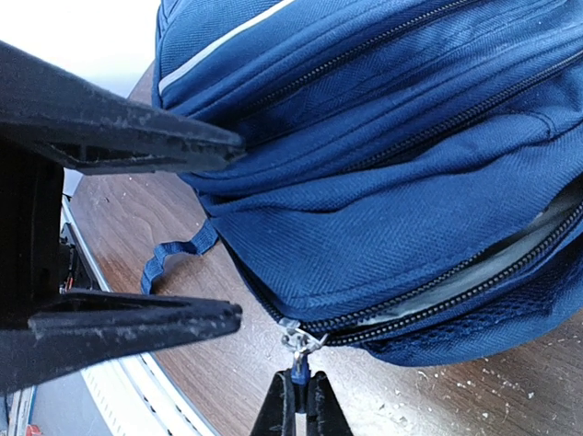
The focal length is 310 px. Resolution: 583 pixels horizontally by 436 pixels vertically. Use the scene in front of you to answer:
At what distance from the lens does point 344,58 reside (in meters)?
0.099

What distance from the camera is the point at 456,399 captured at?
0.140 m

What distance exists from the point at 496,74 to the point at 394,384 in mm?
168

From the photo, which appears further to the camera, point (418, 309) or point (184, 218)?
point (184, 218)

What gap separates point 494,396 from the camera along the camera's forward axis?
0.130m

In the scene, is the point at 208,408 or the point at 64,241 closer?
the point at 208,408

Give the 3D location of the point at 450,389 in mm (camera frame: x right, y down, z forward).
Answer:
(91, 98, 144)

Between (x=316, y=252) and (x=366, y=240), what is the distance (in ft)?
0.046

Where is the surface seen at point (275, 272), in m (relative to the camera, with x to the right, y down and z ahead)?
(-0.004, 0.015, 0.086)

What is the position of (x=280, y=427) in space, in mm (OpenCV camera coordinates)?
(-3, 49, 61)

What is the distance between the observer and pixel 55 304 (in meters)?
0.077

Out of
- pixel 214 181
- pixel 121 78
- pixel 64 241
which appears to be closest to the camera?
pixel 214 181

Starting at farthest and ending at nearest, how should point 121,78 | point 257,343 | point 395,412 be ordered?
1. point 121,78
2. point 257,343
3. point 395,412

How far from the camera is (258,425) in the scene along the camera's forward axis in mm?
62

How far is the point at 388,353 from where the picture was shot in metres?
0.092

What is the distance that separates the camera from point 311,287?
0.081 m

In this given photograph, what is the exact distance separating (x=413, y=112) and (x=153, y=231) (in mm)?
297

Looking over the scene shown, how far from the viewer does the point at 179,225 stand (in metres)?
0.297

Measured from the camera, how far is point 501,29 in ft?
0.263

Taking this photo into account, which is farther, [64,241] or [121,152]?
[64,241]

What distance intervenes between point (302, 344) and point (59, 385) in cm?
49.6

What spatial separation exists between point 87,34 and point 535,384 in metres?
0.721

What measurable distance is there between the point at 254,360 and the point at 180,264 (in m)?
0.118
